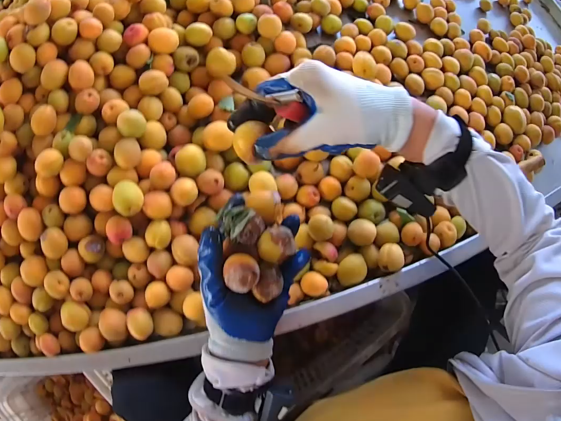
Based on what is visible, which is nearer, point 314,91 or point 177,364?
point 314,91

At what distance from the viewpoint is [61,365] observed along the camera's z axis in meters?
0.360

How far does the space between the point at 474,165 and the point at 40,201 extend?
54.7 cm

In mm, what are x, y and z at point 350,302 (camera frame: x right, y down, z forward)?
(94, 119, 408)

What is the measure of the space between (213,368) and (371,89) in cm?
31.2

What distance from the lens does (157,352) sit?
378 millimetres

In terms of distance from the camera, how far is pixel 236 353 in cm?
31.1

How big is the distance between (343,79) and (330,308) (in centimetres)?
28.0

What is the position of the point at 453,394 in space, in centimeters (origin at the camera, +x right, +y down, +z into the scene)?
(17.3, 17.4, 24.2)

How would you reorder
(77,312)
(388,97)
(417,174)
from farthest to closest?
(77,312), (417,174), (388,97)

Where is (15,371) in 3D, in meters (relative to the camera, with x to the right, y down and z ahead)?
(-0.411, 0.273, 0.343)

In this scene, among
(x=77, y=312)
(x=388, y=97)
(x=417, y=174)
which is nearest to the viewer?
(x=388, y=97)

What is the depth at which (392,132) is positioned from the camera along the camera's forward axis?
0.854 ft

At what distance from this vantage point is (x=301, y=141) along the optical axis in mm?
259

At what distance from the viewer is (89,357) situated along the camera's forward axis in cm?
36.3

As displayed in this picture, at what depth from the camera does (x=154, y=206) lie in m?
0.401

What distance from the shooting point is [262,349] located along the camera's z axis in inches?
13.02

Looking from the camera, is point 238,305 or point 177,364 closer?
point 238,305

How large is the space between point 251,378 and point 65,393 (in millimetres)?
689

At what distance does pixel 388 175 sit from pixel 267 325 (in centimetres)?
19.7

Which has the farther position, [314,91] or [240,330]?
[240,330]

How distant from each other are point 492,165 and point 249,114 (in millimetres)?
236

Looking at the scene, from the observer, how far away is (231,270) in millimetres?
301
